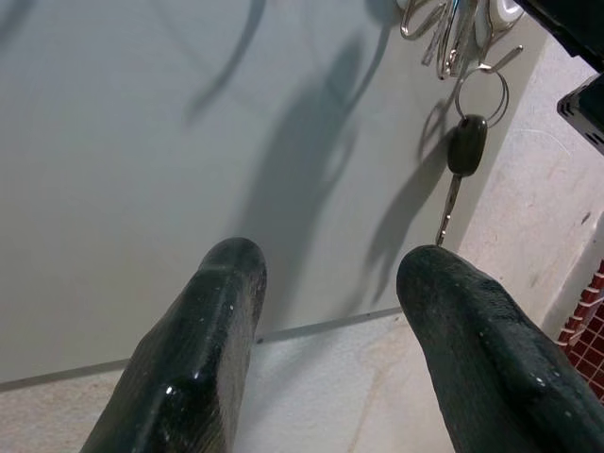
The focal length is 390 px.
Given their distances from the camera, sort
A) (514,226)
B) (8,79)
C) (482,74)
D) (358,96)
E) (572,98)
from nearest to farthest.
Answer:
(8,79) → (572,98) → (358,96) → (482,74) → (514,226)

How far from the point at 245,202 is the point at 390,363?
0.209 metres

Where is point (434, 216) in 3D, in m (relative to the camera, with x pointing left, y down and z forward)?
(-0.082, -0.005, 0.245)

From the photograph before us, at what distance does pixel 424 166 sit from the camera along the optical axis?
0.217 meters

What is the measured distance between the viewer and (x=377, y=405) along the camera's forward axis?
0.330 m

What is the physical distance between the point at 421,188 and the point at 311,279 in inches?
3.28

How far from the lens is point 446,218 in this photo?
9.78 inches

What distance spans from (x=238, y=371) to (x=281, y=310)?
0.459ft

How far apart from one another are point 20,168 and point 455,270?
0.427 ft

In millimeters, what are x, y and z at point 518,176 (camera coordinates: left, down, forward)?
(-158, -36, 286)

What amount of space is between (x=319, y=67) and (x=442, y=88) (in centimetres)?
7.6

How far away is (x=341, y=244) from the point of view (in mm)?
210

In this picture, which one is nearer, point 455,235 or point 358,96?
point 358,96

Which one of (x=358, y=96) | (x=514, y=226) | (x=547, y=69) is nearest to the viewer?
(x=358, y=96)

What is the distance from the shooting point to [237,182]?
0.161 meters

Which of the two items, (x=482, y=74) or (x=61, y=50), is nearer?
(x=61, y=50)

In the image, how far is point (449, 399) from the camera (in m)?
0.075

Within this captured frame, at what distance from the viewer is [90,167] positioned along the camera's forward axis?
0.129m

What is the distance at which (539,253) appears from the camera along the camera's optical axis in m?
0.379

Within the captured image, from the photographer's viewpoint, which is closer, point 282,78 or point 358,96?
point 282,78

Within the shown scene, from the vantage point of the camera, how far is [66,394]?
16.6 centimetres

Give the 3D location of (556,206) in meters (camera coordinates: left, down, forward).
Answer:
(-0.230, -0.017, 0.353)
